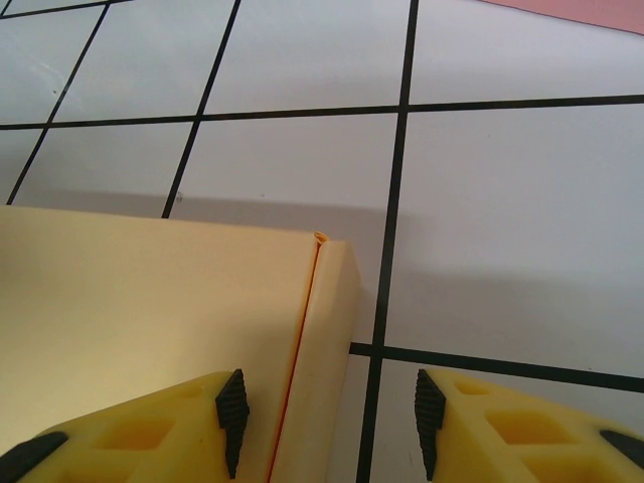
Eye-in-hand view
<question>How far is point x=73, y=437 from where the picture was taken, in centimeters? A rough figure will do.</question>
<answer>Approximately 6 centimeters</answer>
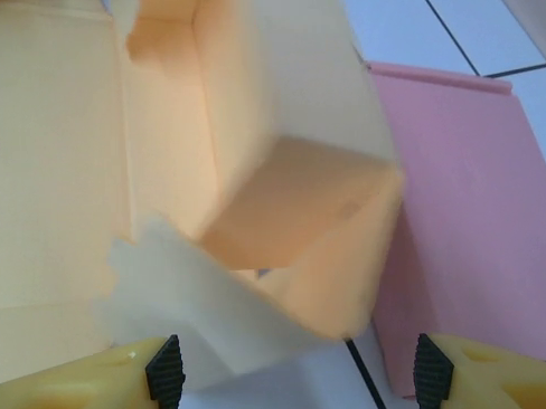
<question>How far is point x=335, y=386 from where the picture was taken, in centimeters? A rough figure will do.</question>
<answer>Approximately 18 centimeters</answer>
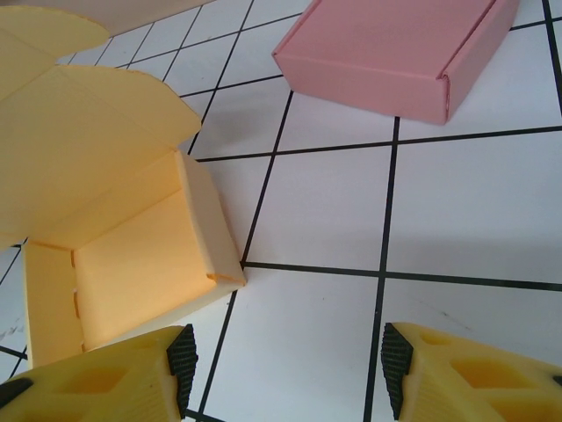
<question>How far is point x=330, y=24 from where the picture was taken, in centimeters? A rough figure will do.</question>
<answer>Approximately 28 centimeters</answer>
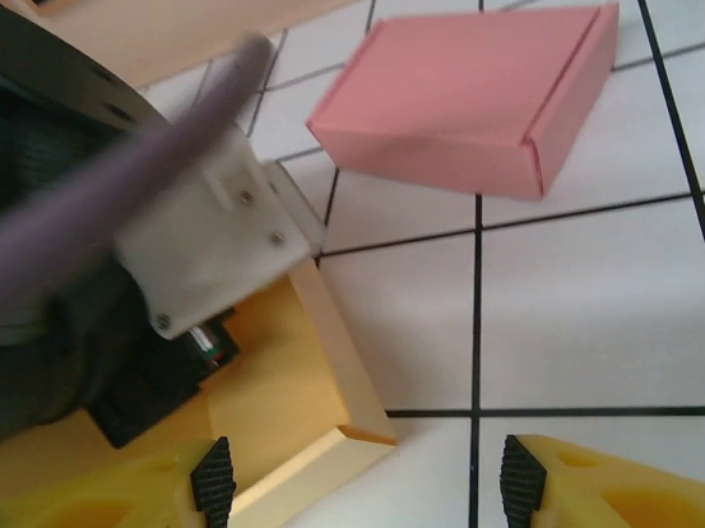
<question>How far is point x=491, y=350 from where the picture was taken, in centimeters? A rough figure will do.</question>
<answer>Approximately 23 centimeters</answer>
